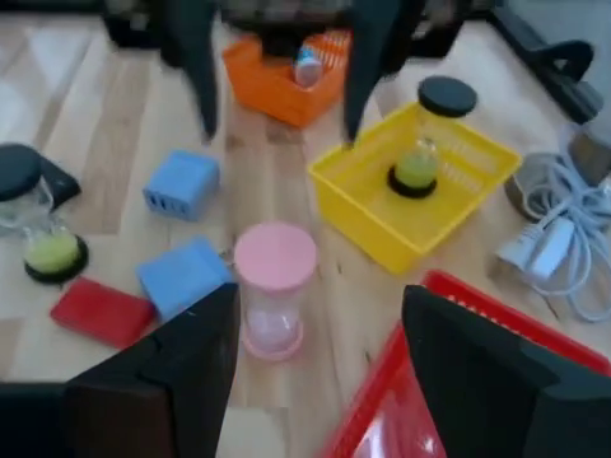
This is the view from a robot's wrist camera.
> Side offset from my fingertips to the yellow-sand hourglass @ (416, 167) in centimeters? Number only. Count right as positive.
+10.9
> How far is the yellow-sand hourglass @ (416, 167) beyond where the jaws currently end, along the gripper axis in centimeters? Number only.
27.1
